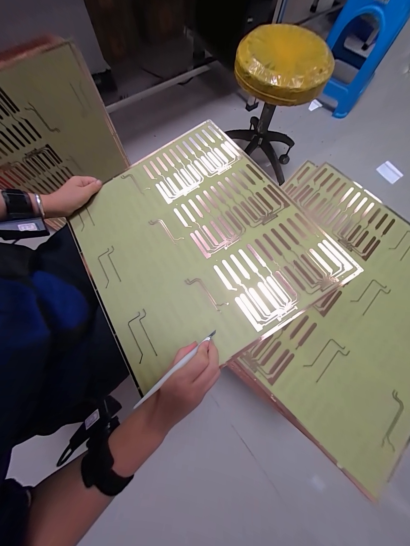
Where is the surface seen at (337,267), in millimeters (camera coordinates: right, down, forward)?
(232, -10, 309)

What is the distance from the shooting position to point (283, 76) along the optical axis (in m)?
0.539

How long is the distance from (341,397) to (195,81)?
1635 millimetres

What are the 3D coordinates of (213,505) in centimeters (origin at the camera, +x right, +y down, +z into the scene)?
(3.5, 98.7, 74.9)

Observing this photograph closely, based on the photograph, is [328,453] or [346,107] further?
[346,107]

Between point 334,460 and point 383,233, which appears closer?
point 334,460

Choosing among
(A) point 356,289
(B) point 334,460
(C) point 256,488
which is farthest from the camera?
(C) point 256,488

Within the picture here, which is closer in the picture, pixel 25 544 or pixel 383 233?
pixel 25 544

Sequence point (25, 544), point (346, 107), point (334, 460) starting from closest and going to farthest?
point (25, 544) → point (334, 460) → point (346, 107)

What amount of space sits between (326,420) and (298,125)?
1.664 meters

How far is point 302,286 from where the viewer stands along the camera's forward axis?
0.309m

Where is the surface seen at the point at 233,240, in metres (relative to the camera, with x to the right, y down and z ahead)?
(0.058, -0.065, 0.351)

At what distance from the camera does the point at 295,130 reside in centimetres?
126.7

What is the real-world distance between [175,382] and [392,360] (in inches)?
15.13

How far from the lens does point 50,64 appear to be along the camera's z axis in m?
0.494

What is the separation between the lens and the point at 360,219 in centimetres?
39.2

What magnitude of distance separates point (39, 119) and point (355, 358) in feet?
3.402

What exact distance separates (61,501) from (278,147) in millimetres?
1477

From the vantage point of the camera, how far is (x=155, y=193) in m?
0.413

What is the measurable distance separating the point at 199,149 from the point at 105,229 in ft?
0.971

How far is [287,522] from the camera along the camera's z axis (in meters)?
0.697

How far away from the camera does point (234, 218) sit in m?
0.363

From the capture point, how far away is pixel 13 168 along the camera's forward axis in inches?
23.20
